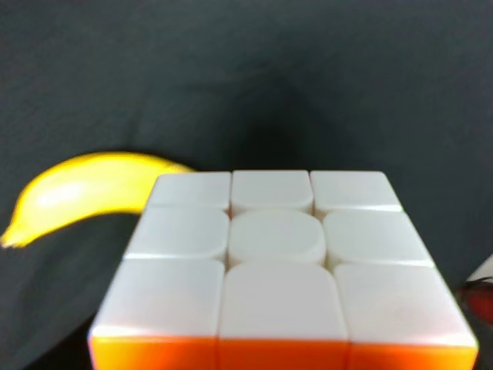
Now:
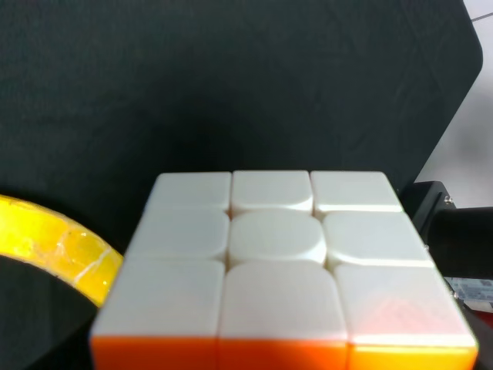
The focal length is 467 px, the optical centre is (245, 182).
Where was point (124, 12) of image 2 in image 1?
out of view
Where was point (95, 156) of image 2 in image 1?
[236, 123]
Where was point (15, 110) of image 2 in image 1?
[168, 77]
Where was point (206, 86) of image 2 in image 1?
[345, 51]
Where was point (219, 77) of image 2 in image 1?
[359, 41]
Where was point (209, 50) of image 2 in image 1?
[349, 12]
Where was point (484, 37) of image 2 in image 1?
out of view
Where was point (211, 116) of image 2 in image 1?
[349, 82]
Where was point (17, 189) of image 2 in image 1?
[169, 152]
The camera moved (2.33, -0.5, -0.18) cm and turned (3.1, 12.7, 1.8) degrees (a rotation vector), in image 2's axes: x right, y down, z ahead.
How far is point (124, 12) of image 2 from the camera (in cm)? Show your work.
Same point in image 1: out of view, so can't triangulate
Depth ≈ 33.3 cm
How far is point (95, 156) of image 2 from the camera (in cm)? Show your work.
Same point in image 1: (236, 123)
Lens distortion: small
With the camera's turn undone = (236, 123) rotated by (-3.1, -12.7, -1.8) degrees = (129, 149)
Disparity in x = 129 - 95 = 34 px
Pixels from centre = 129 - 245 = -116 px
Depth = (focal length * move right - pixels from centre * move ahead) / disparity = (467 * 2.33 - (-116) * (-0.18)) / 34 = (1088.11 - 20.88) / 34 = 1067.23 / 34 = 31.4 cm
